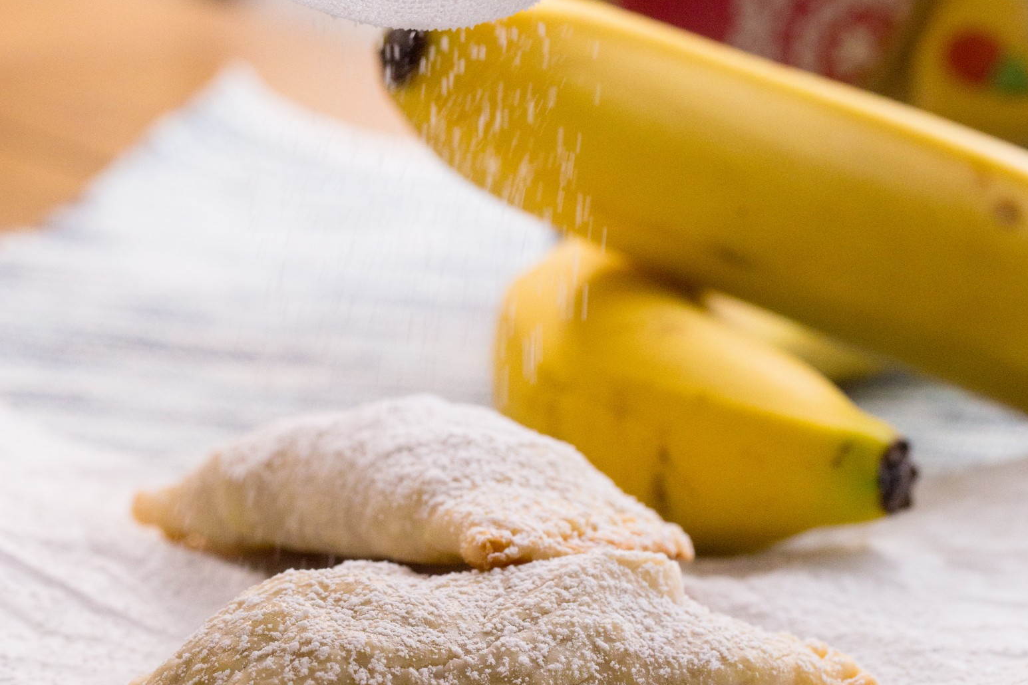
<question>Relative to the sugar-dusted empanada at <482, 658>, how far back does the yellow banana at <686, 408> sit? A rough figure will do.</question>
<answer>About 81mm further away.</answer>
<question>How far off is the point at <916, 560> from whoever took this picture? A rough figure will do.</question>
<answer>463mm from the camera.</answer>
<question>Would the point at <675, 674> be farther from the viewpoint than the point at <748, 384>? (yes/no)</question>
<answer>No</answer>
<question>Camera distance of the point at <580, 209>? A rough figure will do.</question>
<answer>It's 487mm away.</answer>
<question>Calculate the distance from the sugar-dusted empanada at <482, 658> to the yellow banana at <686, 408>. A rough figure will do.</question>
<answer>Best guess: 91mm.</answer>
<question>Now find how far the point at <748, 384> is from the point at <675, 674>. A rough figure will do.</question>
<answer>About 85mm apart.</answer>
